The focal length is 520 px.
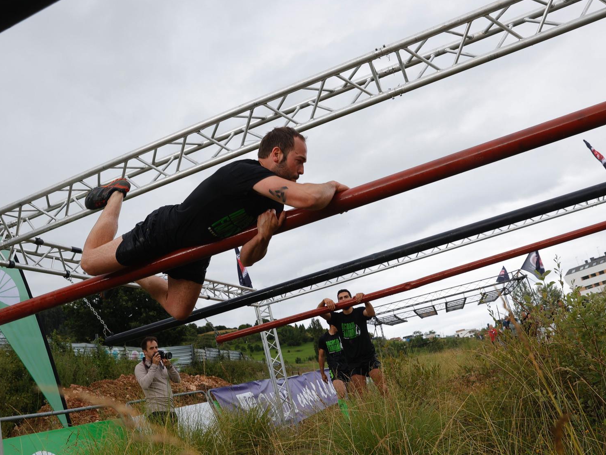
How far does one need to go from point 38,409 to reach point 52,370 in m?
4.16

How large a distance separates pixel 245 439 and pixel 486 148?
3066 millimetres

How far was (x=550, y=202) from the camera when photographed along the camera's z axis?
3201 mm

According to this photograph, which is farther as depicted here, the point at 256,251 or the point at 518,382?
the point at 518,382

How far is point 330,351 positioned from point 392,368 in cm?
211

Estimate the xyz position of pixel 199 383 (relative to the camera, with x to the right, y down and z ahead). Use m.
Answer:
(-2.98, 4.50, 14.59)

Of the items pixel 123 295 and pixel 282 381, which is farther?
pixel 123 295

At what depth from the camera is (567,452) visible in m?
2.52

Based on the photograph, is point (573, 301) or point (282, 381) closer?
point (573, 301)

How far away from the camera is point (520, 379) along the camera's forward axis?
2987mm

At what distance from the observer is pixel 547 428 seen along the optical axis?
273 cm

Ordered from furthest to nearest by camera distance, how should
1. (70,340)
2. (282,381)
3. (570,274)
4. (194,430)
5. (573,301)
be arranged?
(570,274)
(70,340)
(282,381)
(194,430)
(573,301)

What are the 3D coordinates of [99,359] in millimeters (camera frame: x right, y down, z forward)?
(-5364, 3481, 13253)

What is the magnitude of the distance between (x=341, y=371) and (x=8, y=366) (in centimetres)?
853

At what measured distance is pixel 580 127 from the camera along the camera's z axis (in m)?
1.97

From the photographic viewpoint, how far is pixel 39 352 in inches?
274

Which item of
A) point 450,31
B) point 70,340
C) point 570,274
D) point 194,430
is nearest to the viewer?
point 194,430

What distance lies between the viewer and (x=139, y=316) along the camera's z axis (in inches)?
780

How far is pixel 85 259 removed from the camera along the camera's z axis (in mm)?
2725

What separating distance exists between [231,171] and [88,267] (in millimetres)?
966

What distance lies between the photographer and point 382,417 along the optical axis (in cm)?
306

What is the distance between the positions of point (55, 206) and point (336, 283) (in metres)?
7.04

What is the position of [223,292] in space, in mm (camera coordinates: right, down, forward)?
(-1633, 1323, 10429)
